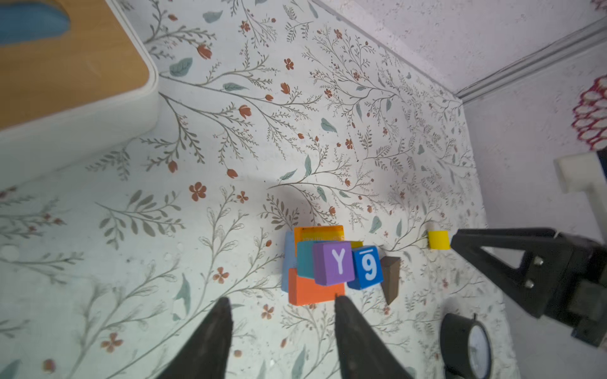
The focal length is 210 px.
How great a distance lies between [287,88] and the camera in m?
0.293

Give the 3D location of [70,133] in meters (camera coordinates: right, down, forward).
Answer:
(-0.137, -0.032, 0.135)

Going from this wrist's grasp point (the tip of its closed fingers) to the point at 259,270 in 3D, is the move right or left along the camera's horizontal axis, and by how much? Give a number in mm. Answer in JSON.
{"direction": "left", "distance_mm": 28}

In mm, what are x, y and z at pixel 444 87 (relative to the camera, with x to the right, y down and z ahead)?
(448, -265, 599)

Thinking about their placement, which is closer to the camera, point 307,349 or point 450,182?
point 307,349

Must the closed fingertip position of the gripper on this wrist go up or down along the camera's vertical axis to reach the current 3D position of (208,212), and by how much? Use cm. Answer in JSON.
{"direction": "up", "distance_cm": 2.8}

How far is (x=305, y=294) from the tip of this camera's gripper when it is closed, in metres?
0.114

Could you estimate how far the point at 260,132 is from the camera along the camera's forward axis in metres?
0.258

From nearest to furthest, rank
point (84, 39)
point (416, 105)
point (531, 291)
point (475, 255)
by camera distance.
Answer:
point (84, 39)
point (531, 291)
point (475, 255)
point (416, 105)

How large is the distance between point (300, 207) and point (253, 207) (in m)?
0.062

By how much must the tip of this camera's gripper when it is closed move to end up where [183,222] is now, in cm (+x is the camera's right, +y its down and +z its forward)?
(-9.4, -2.1, 10.4)

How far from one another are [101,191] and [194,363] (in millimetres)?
171

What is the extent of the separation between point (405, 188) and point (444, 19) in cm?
36.1

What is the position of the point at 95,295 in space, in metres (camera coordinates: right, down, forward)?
(-0.142, 0.076, 0.159)

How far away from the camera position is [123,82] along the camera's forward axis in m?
0.142

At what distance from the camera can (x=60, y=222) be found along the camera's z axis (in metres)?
0.157

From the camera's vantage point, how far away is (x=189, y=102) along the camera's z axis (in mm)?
222

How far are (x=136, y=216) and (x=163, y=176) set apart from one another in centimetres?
3.9

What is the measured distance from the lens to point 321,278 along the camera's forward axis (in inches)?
6.51

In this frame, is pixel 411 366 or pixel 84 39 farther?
pixel 411 366

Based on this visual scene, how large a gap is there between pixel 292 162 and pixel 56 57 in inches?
8.34

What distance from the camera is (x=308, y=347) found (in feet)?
0.779

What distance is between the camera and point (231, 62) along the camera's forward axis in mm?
257

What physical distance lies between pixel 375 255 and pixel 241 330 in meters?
0.144

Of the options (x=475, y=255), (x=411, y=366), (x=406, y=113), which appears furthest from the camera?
(x=406, y=113)

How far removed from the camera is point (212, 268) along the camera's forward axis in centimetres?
20.3
